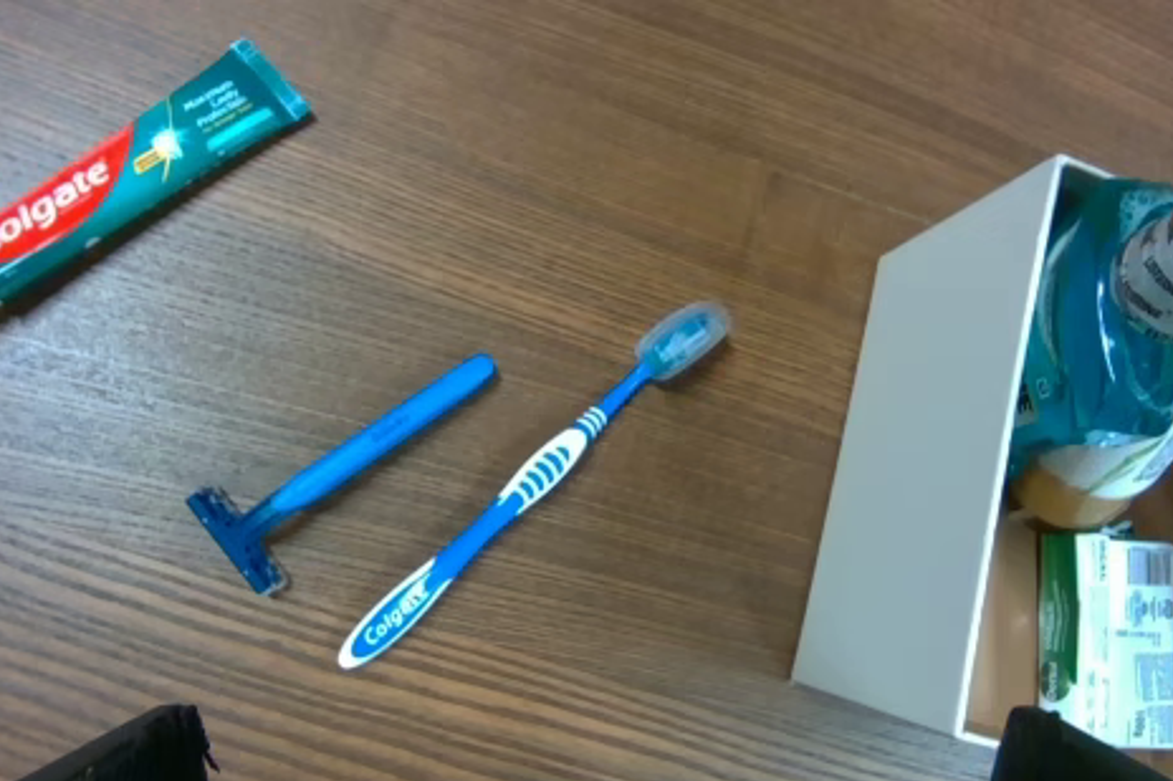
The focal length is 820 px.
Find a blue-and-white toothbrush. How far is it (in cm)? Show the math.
Location: (691, 329)
Endpoints: (338, 657), (718, 305)
Span in pixels = √((718 - 338)² + (657 - 305)²) = 518 px
Actual span ≈ 18.7 cm
Distance = focal length · actual span / span in pixels = 820 · 18.7 / 518 = 29.6 cm
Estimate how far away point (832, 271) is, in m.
0.350
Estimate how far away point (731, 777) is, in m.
0.315
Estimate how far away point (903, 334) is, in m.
0.316
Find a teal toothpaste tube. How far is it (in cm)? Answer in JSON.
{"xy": [236, 104], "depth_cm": 28.7}
